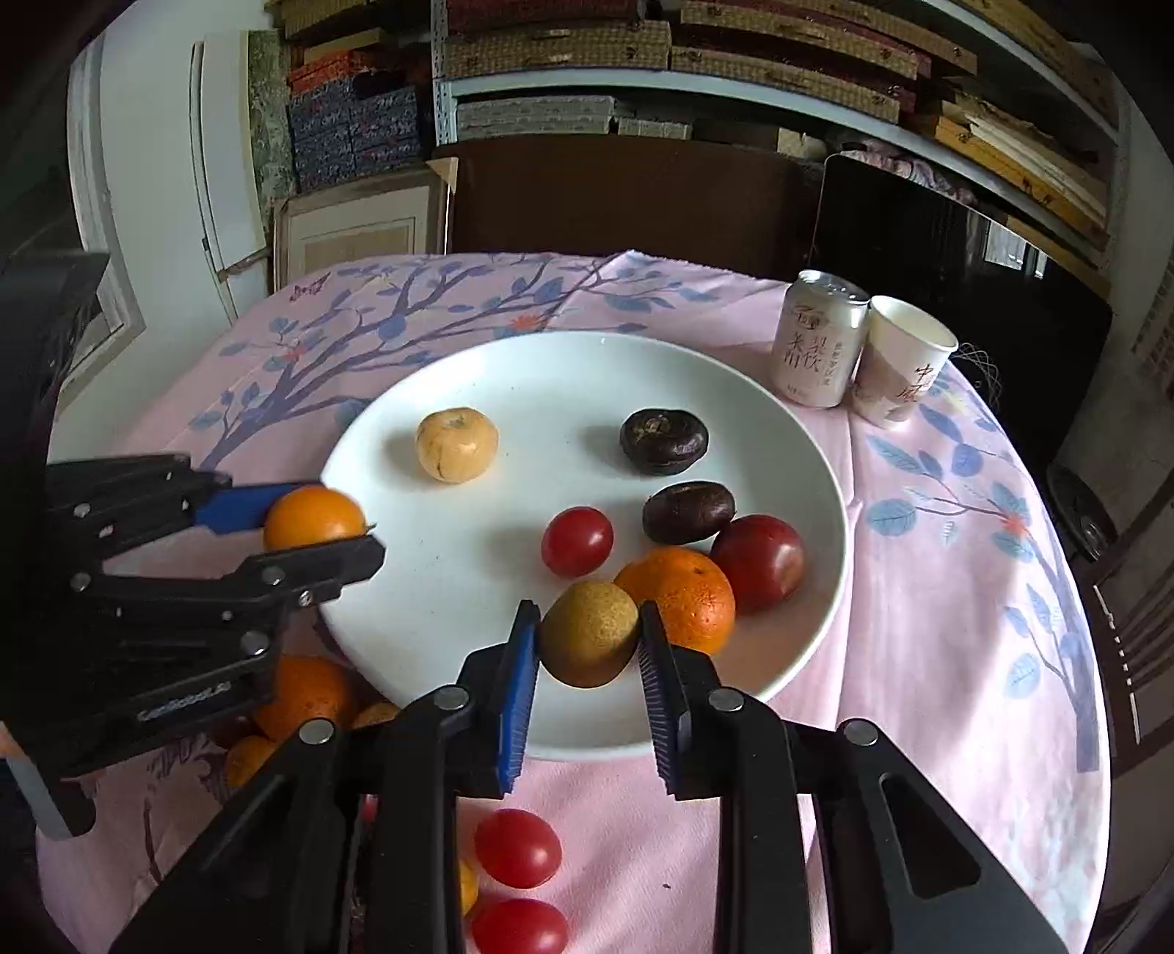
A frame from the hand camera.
As the camera sees it, on which side, left or right, is the orange at x=690, y=591 free to be touched without a sideways swipe also catching the paper cup?
Answer: left
If the paper cup and the orange at x=690, y=591 were lined up directly in front of the lens without changing how far each is from it, which would be at least partly hidden, the paper cup or the orange at x=690, y=591?
Answer: the paper cup
With left and right reversed by mistake, which of the paper cup or the orange at x=690, y=591 would be picked as 'the one on the left'?
Answer: the paper cup
